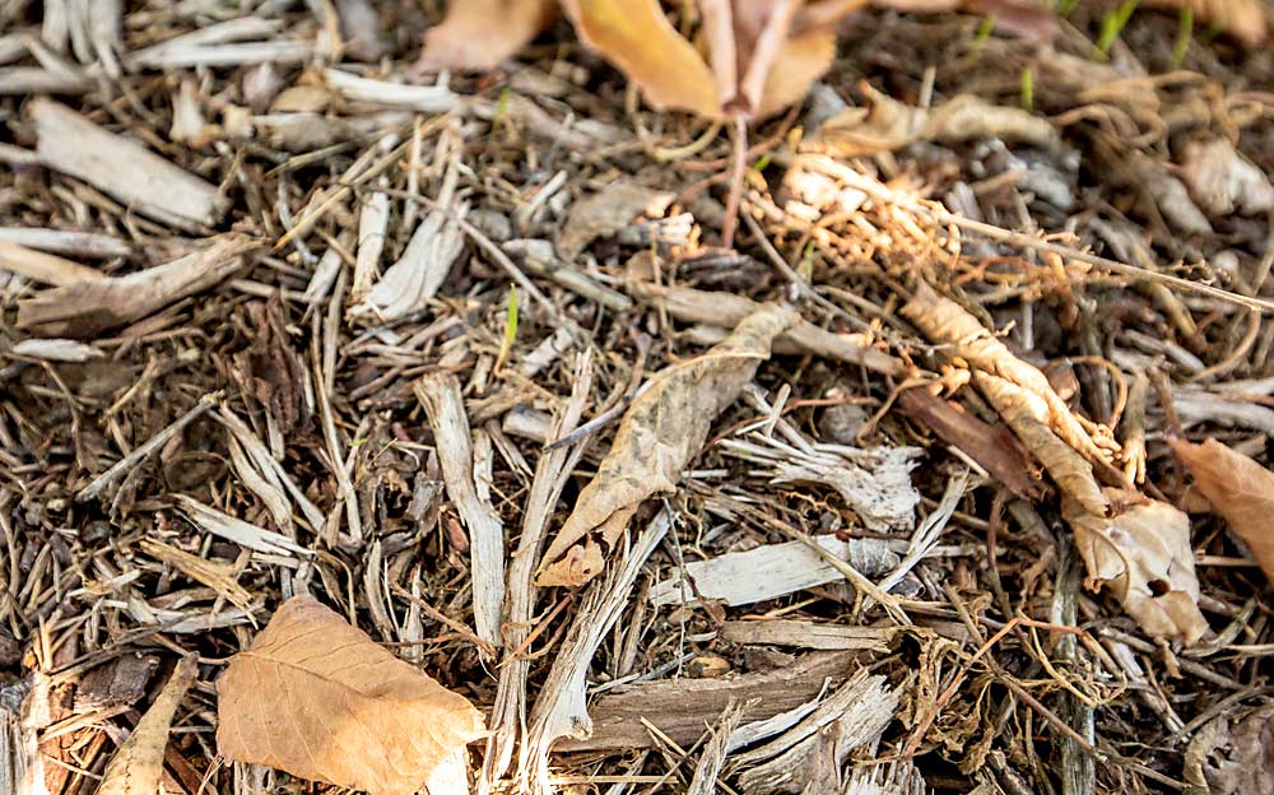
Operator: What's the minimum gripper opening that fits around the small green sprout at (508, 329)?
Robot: around 0.3 centimetres
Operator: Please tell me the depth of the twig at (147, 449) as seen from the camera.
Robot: around 29.3 centimetres
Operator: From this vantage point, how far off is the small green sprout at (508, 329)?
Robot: around 30.3 centimetres
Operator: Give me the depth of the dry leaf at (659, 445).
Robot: around 28.7 centimetres
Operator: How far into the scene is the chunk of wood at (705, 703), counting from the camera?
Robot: around 27.4 centimetres
